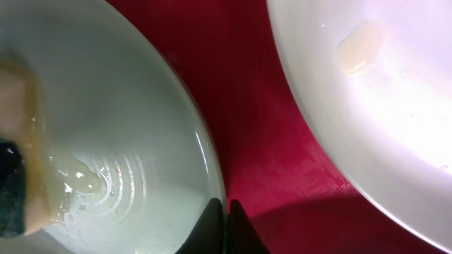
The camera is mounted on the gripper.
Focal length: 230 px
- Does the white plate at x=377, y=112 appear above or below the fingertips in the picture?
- In the picture, the white plate at x=377, y=112 is above the fingertips.
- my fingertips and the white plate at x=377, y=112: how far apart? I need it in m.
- 0.066 meters, roughly.
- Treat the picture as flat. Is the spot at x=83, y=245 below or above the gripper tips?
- In the picture, the spot at x=83, y=245 is below the gripper tips.
